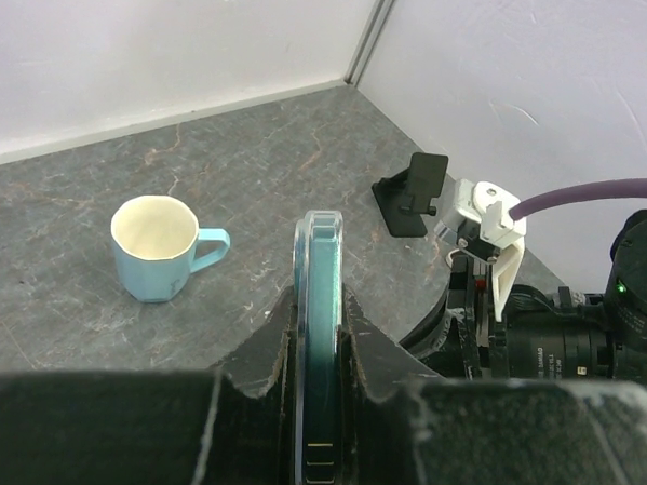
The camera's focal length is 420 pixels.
Which sits in front relative to the camera, point column 256, row 215 or point column 278, row 446? -> point column 278, row 446
Is point column 71, row 5 further away from the camera than point column 207, row 22? Yes or no? -> no
From this vantage point, how far off is point column 489, row 24, in mm? Number only. -> 726
At what distance from the camera does point column 319, row 252 appear, in mm? Number only. -> 111
Between point column 71, row 5 and point column 278, row 446, what's the distance, in mm? Number only. -> 596
Find the depth of point column 601, row 344. Answer in mm. Number only. -> 245
What's the spatial distance between point column 319, row 252 and point column 256, row 215, in mm? Number only. -> 521
